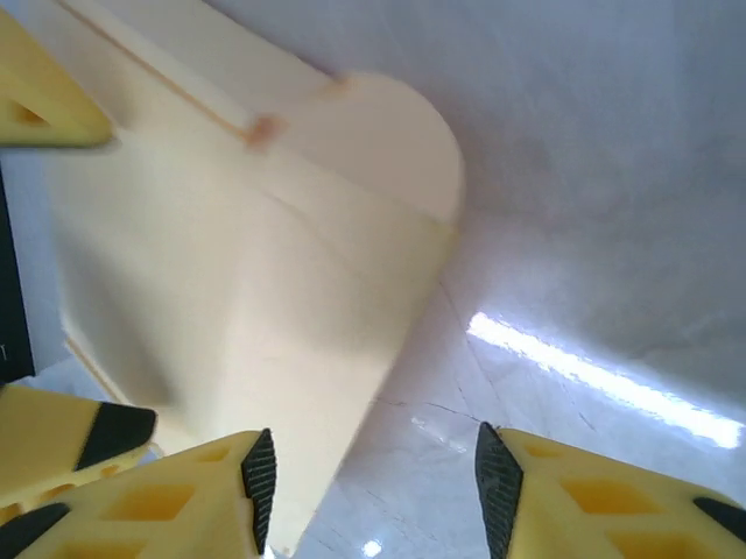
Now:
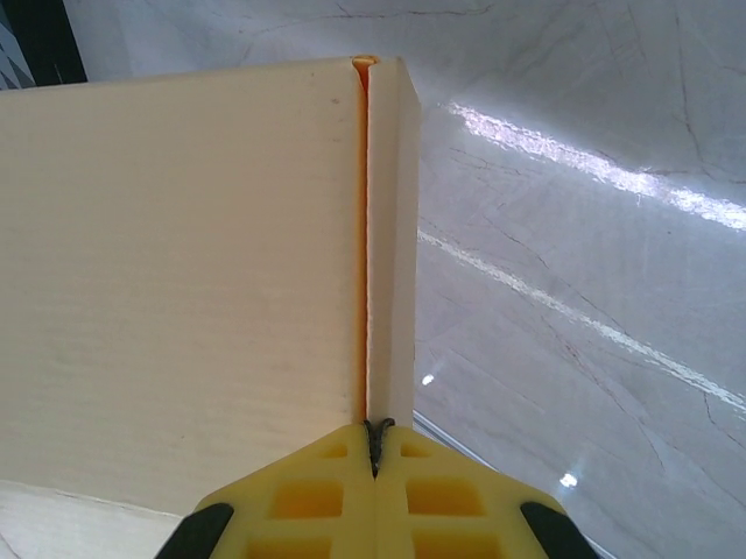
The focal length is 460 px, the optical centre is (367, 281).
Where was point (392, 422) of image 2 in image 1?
on the gripper
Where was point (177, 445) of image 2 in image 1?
out of view
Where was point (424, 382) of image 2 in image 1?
out of view
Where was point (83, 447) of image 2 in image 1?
out of view
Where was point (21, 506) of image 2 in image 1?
out of view
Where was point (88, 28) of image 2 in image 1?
[31, 261]
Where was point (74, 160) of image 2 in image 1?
out of view
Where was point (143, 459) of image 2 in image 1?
out of view
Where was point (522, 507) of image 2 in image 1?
on the gripper
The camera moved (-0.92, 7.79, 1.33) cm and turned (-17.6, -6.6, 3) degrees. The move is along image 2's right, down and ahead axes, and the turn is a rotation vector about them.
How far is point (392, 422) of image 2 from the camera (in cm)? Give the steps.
In image 1: it moves with the camera, so can't triangulate
Depth ~ 9.3 cm
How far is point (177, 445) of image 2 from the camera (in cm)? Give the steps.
In image 1: out of view, so can't triangulate
Depth ~ 11.2 cm
